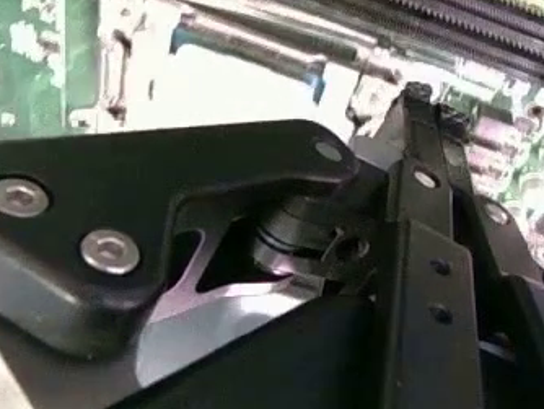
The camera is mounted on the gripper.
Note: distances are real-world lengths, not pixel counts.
straight-line distance the spot at 409,132 to the spot at 463,64: 4.4 cm.
the spot at 463,64 vs the spot at 409,132 nearer: The spot at 409,132.
the spot at 183,261 camera range: 9.8 cm.
true distance the spot at 236,290 to the spot at 57,217: 3.9 cm.
the spot at 251,212 camera distance: 10.4 cm.
nearer to lens (the spot at 236,290 / the spot at 57,217): The spot at 57,217.
the spot at 251,212 ↔ the spot at 183,261 distance: 1.3 cm.
